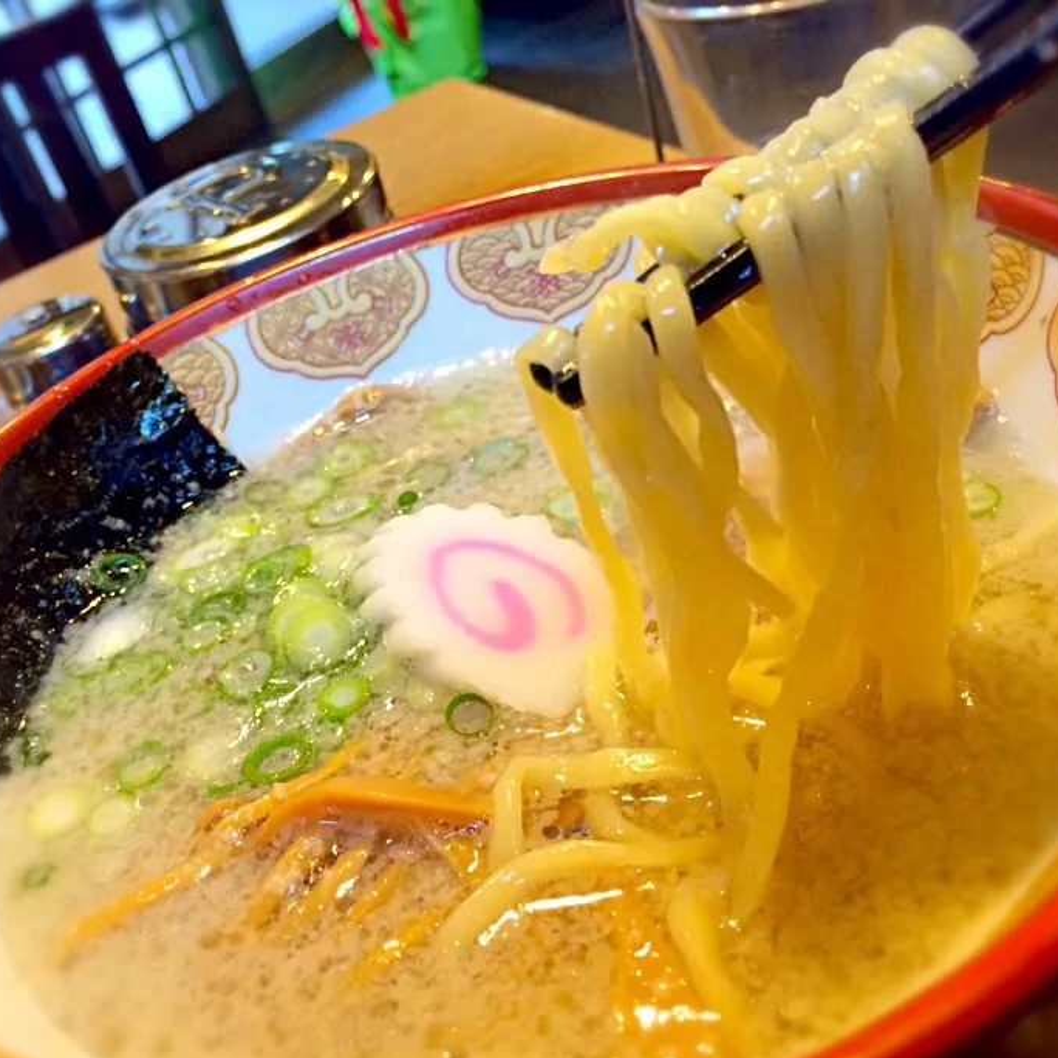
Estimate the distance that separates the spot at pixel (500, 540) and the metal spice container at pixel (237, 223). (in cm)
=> 15.3 centimeters
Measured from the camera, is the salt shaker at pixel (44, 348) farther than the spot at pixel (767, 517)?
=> yes
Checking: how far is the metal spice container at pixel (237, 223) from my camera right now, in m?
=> 0.534 meters
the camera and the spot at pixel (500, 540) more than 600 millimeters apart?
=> no
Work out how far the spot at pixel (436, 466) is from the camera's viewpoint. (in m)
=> 0.490 meters
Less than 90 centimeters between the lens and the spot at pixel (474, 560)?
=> yes
